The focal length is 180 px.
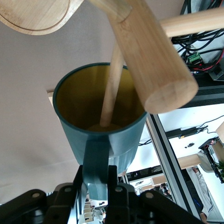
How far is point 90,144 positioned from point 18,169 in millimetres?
980

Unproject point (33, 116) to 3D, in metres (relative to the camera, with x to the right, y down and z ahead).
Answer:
(-0.247, 0.014, 0.562)

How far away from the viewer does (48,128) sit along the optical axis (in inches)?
25.36

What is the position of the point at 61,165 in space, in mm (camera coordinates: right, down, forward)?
(-292, 308, 1033)

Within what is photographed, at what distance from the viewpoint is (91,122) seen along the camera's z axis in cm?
21.4

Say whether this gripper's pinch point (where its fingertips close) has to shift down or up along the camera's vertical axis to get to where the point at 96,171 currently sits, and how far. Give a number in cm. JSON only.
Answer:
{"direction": "up", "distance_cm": 2.3}

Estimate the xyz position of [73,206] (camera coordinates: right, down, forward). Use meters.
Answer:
(-0.023, 0.056, 0.105)

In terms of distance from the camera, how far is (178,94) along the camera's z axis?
0.253 ft

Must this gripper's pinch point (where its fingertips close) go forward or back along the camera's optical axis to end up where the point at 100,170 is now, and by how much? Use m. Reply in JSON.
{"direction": "back", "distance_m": 0.040}

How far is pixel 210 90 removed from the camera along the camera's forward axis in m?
0.600

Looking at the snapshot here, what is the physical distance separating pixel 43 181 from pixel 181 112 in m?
1.011

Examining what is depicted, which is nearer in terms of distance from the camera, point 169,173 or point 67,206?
point 67,206

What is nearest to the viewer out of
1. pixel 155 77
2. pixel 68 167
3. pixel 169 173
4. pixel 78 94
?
pixel 155 77

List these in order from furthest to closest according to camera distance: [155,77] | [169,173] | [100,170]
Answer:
1. [169,173]
2. [100,170]
3. [155,77]

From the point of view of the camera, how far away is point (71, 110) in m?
0.178

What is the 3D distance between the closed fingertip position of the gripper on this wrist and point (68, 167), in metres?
1.023

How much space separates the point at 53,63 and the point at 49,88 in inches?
3.40

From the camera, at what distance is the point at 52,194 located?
4.69 inches

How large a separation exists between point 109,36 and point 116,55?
0.972 feet

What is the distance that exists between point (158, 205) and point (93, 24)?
1.128ft

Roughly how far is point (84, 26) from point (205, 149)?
148.0cm

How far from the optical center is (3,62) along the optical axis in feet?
1.223

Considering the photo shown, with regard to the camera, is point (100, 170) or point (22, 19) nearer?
point (100, 170)

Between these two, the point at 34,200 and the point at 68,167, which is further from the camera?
the point at 68,167

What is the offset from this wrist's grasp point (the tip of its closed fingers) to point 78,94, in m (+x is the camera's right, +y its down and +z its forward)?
(-0.020, -0.081, 0.015)

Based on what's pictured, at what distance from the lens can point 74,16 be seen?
0.331 meters

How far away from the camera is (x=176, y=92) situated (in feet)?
0.249
